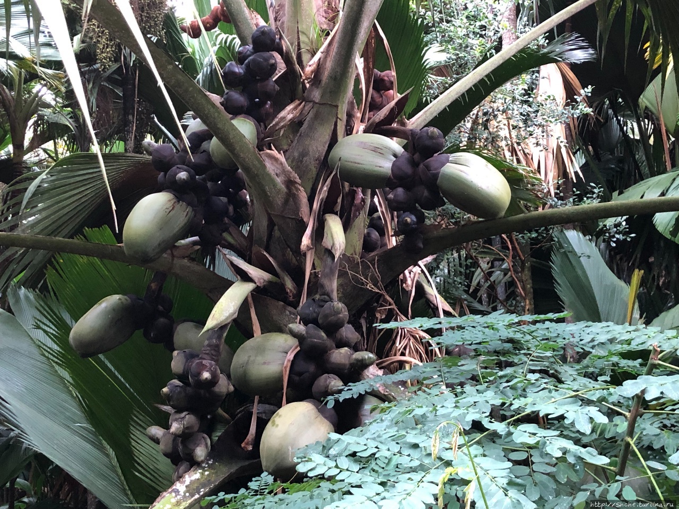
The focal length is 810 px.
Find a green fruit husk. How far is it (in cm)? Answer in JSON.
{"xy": [290, 437], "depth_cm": 313.3}
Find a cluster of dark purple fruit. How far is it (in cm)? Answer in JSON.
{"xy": [191, 405], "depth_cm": 335.2}
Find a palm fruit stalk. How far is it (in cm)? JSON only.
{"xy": [331, 256], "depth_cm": 353.1}
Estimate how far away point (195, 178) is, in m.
3.600
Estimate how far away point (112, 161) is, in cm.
438.1
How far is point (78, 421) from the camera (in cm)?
449.9
